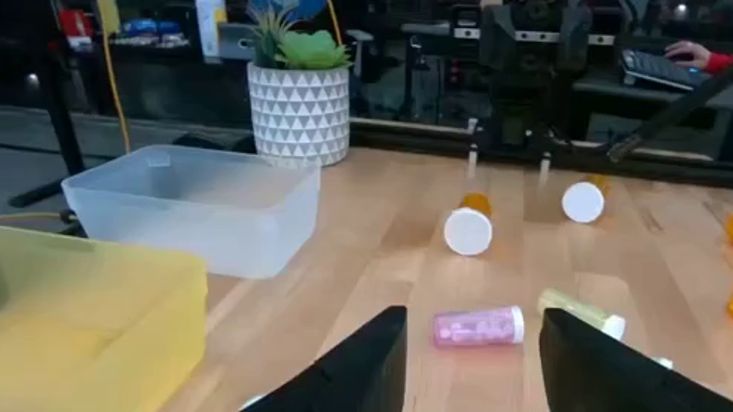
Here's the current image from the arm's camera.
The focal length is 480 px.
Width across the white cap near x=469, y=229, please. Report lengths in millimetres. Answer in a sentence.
The width of the white cap near x=469, y=229 is 43 mm.
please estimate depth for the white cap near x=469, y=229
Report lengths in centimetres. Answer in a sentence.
From the lens, the white cap near x=469, y=229 is about 44.9 cm away.
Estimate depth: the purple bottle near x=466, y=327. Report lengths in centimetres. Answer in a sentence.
The distance from the camera to the purple bottle near x=466, y=327 is 34.1 cm.
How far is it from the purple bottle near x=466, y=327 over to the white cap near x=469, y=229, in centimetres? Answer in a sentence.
The distance of the purple bottle near x=466, y=327 from the white cap near x=469, y=229 is about 13.2 cm.
